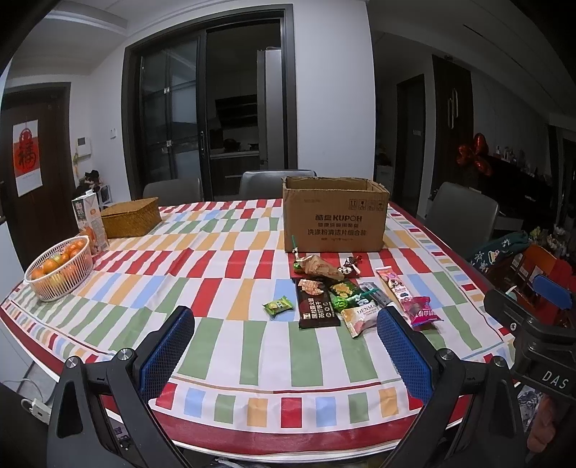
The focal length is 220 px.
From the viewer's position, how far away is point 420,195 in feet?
8.537

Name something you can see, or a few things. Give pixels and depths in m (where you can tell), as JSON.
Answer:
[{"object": "small green candy", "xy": [278, 306], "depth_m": 0.342}, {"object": "table", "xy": [223, 252], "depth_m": 0.528}, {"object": "juice carton", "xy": [90, 220]}, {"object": "woven box", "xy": [131, 217], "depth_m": 0.609}, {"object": "open-topped cardboard box", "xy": [336, 214], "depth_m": 0.465}, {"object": "black cracker packet", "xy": [317, 304], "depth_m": 0.338}]

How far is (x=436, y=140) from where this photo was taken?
2.007m

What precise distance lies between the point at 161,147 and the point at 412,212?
3323 millimetres

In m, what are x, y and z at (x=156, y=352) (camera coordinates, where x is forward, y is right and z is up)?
(0.068, -0.050, -0.042)

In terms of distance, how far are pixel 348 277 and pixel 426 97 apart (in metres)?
3.061

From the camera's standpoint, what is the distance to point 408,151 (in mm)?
2909

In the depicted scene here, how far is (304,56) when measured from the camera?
3.878 ft

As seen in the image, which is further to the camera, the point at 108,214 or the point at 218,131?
the point at 218,131

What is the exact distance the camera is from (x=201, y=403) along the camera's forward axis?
0.196 metres

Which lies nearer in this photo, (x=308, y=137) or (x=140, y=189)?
(x=308, y=137)

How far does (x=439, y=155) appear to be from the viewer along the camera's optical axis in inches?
81.59

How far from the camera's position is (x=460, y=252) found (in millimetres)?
732

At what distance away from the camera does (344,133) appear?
1454mm

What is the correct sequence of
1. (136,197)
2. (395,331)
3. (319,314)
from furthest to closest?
(136,197), (319,314), (395,331)

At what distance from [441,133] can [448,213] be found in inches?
78.27

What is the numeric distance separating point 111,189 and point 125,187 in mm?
217

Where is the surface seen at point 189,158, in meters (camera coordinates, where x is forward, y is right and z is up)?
(1.699, -0.839, 0.755)
